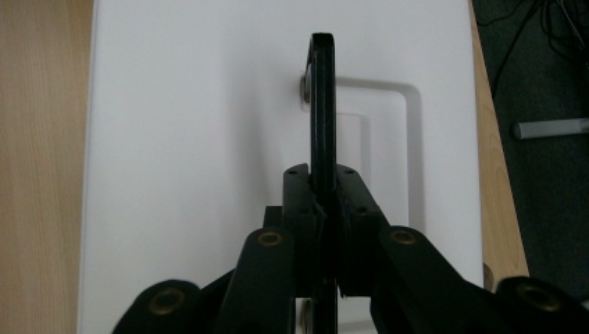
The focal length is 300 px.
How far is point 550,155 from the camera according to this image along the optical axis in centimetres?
125.5

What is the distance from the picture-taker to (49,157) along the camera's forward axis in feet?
0.960

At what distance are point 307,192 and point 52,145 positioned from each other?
317 mm

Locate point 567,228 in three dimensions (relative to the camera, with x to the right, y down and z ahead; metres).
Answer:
(1.122, 0.255, 1.230)

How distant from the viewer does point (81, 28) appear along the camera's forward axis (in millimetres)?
313

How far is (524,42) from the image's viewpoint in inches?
50.90

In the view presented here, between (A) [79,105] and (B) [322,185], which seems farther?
(A) [79,105]

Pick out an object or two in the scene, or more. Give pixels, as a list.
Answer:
- white lid [195,139]

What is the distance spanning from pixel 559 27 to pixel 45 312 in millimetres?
1939

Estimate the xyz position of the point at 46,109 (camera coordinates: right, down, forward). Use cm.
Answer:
(-24.5, -5.7, 29.7)

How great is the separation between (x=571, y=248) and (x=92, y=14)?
1696mm

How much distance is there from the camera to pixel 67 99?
30.2cm

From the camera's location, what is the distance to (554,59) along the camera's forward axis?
1.322m

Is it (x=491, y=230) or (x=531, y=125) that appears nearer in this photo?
(x=491, y=230)

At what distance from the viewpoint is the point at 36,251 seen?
11.08 inches

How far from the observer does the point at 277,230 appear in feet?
0.242

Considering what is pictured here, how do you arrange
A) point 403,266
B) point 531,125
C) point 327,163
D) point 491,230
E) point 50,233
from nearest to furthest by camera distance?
point 403,266, point 327,163, point 50,233, point 491,230, point 531,125

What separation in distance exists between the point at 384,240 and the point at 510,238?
44.6 cm
